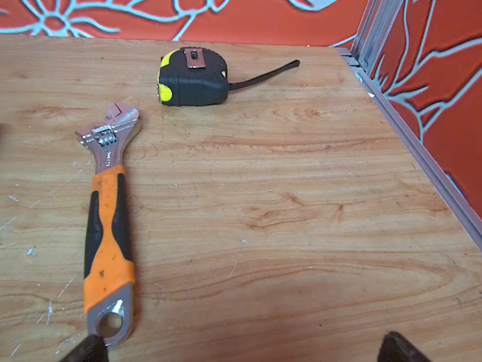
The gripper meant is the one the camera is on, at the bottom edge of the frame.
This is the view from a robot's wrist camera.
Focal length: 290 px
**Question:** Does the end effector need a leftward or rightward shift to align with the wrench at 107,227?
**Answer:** Left

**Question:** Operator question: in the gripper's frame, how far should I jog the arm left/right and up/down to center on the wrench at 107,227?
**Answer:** Left by 3.7 in, down by 0.8 in

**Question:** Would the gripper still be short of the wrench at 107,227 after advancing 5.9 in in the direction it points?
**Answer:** No

